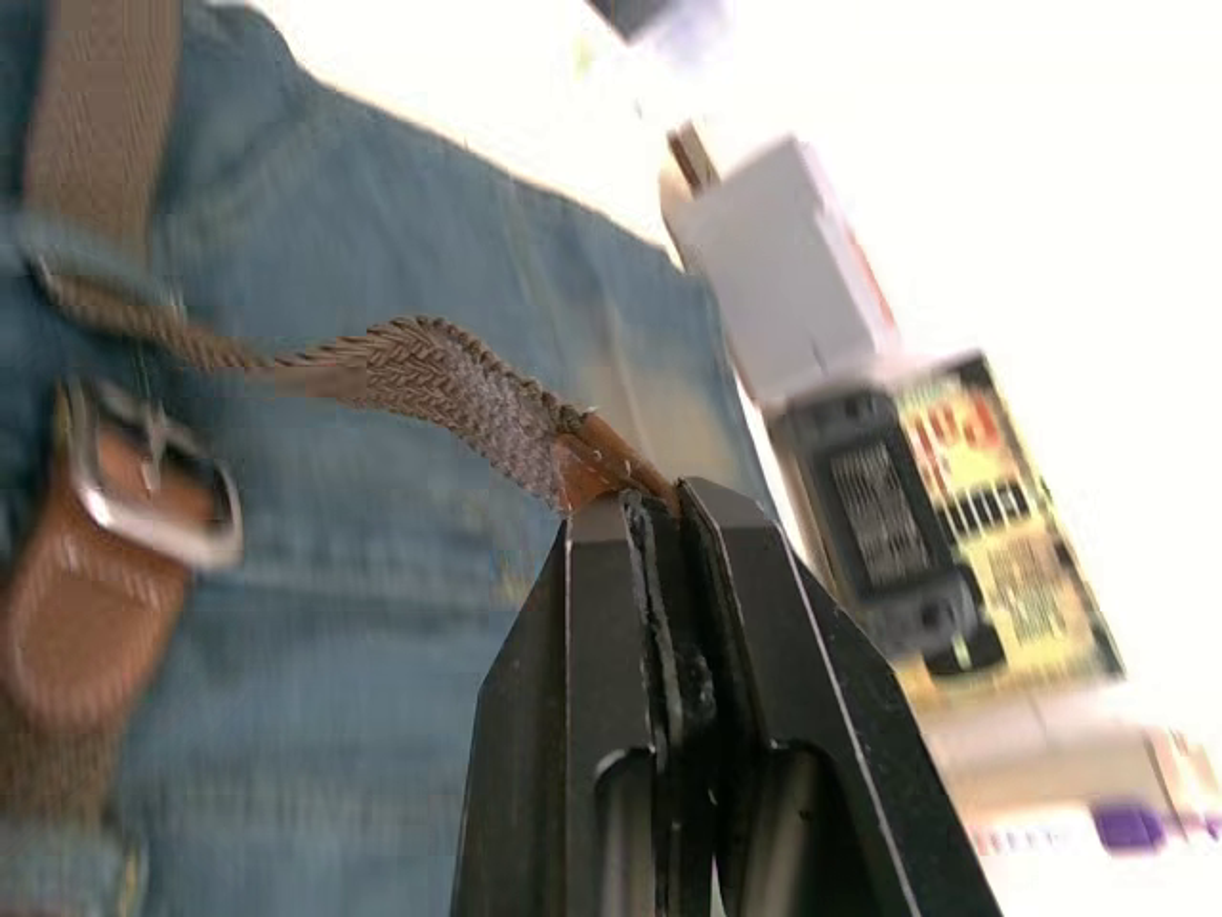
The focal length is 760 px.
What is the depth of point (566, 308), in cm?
41.6
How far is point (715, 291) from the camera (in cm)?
59.4
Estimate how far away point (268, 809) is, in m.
0.19
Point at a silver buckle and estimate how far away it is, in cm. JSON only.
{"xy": [210, 545], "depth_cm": 17.3}
